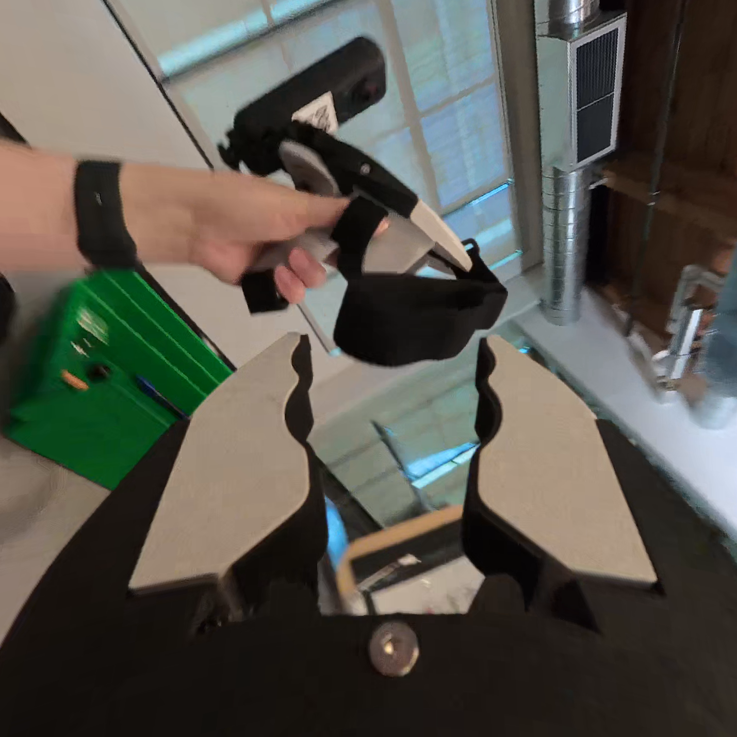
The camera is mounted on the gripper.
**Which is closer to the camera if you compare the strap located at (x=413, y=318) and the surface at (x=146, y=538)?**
surface at (x=146, y=538)

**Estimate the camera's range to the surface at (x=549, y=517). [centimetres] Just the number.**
7

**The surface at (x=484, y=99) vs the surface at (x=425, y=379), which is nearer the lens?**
surface at (x=484, y=99)

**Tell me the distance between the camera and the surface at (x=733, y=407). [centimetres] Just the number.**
236

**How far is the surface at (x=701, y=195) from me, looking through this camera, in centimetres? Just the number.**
229

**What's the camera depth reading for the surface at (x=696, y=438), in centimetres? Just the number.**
259

